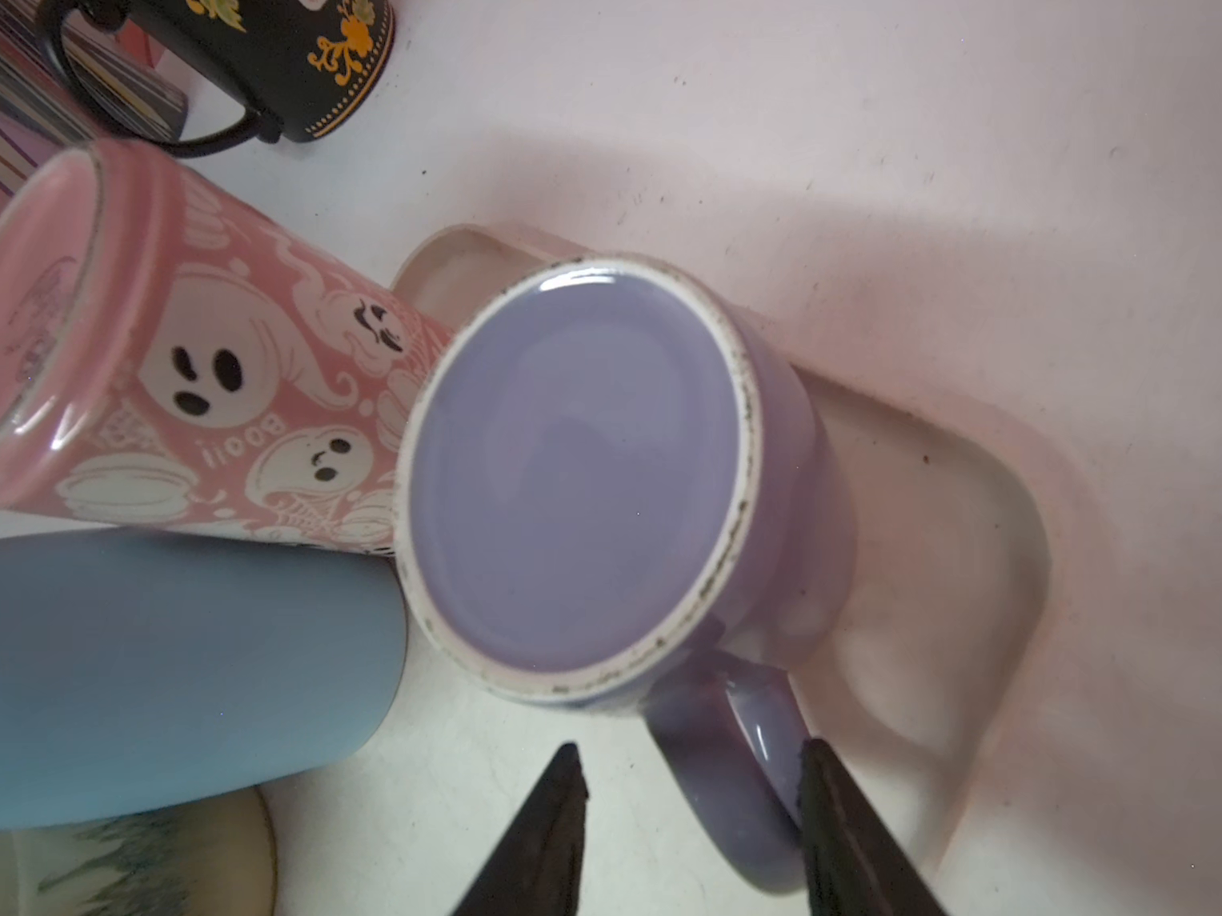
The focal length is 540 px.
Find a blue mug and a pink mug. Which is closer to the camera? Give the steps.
Blue mug: pixel (161, 670), depth ≈ 14.0 cm
Pink mug: pixel (182, 374), depth ≈ 11.5 cm
Depths: 11.5 < 14.0
Closer: pink mug
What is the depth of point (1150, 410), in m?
0.135
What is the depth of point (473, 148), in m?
0.265
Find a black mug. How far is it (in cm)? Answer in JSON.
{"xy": [294, 47], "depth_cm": 28.1}
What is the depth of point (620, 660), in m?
0.080
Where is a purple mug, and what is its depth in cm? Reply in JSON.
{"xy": [625, 534], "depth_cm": 8.5}
